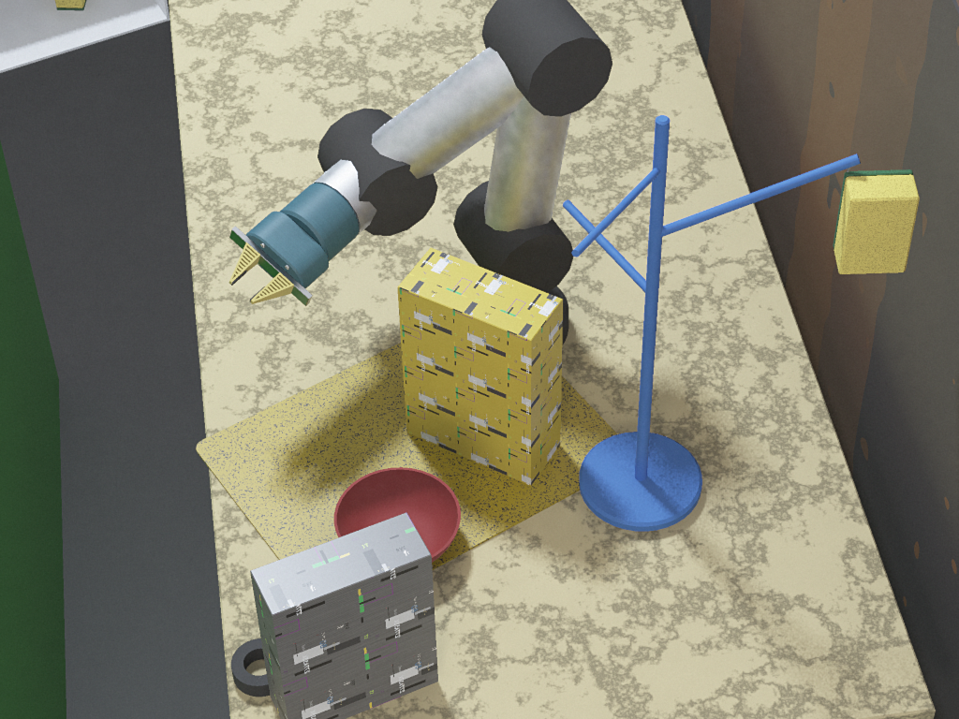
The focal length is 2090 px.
Q1. How far is point <404, 478> from where the picture was taken in m? Roughly is fine. Tell me briefly.
A1. It's about 2.2 metres away.

Q2. Can you measure point <404, 478> to point <516, 156> in m? Roughly is fine. Tell me briefly.
A2. Close to 0.4 metres.

Q3. the bowl at <398, 498> or the sponge at <876, 221> nearer to camera
Tell me briefly.
A3. the sponge

Q4. So how far away from us is point <539, 396> in this picture in m? Roughly is fine. Tell me briefly.
A4. About 2.1 metres.

